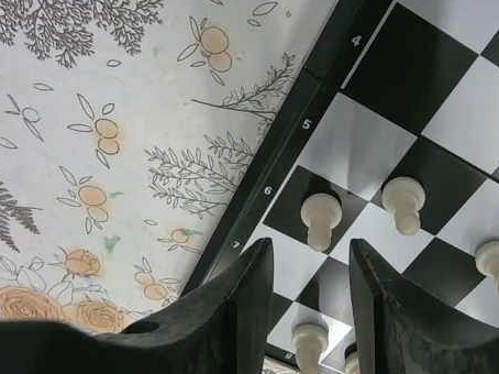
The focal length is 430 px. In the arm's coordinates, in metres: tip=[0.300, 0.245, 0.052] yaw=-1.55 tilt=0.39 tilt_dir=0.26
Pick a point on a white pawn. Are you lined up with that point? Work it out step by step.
White pawn: pixel (322, 213)
Spot straight below the gripper: (309, 245)
Error right in the picture ≈ 0.004 m
Error up in the picture ≈ 0.003 m
Picture right, in the arm's axes = (cos(yaw), sin(yaw)) = (cos(-1.55), sin(-1.55)) = (0.021, -1.000)
Picture up, in the arm's axes = (-sin(yaw), cos(yaw)) = (1.000, 0.021)
Move = error right × picture right + error up × picture up = 0.004 × (0.021, -1.000) + 0.003 × (1.000, 0.021) = (0.003, -0.004) m
New position = tip + move = (0.300, 0.245) + (0.003, -0.004) = (0.303, 0.241) m
Length of the move = √(0.003² + (-0.004)²) = 0.005 m
Lined up (within 0.02 m)? 0.005 < 0.02, so yes
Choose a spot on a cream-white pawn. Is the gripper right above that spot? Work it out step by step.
Cream-white pawn: pixel (310, 339)
Spot straight below the gripper: (309, 245)
Error right in the picture ≈ -0.002 m
Error up in the picture ≈ -0.068 m
Picture right, in the arm's axes = (cos(yaw), sin(yaw)) = (cos(-1.55), sin(-1.55)) = (0.021, -1.000)
Picture up, in the arm's axes = (-sin(yaw), cos(yaw)) = (1.000, 0.021)
Move = error right × picture right + error up × picture up = -0.002 × (0.021, -1.000) + (-0.068) × (1.000, 0.021) = (-0.068, 0.001) m
New position = tip + move = (0.300, 0.245) + (-0.068, 0.001) = (0.232, 0.246) m
Length of the move = √((-0.068)² + 0.001²) = 0.068 m
Lined up (within 0.02 m)? 0.068 ≥ 0.02, so no
